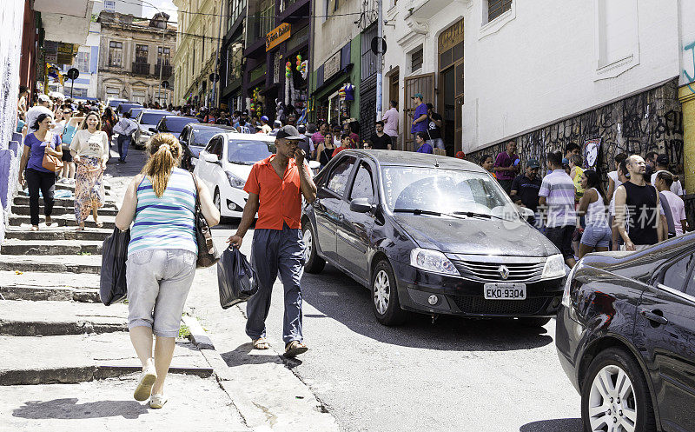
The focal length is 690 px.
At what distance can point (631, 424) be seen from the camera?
11.4ft

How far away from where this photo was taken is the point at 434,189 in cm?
754

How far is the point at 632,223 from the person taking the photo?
25.4 feet

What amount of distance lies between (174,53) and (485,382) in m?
77.1

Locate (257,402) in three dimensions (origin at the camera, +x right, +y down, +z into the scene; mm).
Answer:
(-615, 1277, 4691)

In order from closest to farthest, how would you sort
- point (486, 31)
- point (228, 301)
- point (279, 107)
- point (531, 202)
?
point (228, 301), point (531, 202), point (486, 31), point (279, 107)

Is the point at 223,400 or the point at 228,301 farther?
the point at 228,301

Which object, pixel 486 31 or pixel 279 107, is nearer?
pixel 486 31

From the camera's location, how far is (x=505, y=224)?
7141 mm

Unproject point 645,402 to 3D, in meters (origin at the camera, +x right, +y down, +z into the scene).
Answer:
(1.47, 0.92, 3.38)

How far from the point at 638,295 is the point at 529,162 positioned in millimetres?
7635

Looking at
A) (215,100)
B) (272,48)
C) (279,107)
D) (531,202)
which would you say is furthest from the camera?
(215,100)

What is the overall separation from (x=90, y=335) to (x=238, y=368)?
134cm

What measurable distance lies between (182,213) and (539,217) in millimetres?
6660

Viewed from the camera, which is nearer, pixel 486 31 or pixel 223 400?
pixel 223 400

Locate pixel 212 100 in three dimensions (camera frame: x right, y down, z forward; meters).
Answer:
(-9.59, -8.20, 48.69)

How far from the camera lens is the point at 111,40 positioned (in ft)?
241

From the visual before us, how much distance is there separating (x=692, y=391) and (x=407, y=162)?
5131 mm

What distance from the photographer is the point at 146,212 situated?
14.2ft

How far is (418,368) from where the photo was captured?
548 centimetres

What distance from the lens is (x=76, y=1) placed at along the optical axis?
699 inches

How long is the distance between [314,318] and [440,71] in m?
14.1

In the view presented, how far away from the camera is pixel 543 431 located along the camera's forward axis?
4273 mm
